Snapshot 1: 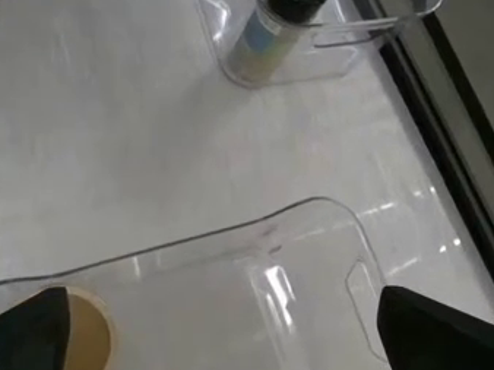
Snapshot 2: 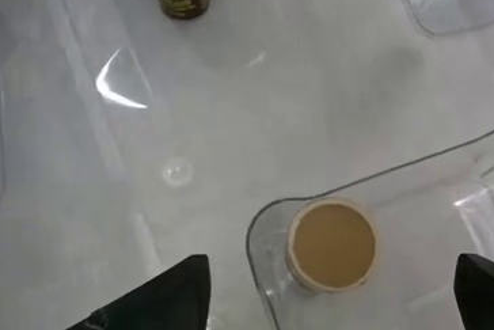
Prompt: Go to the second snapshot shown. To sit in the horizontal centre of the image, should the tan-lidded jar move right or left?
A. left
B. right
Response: A

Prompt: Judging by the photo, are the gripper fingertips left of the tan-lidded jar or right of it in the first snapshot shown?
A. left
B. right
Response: B

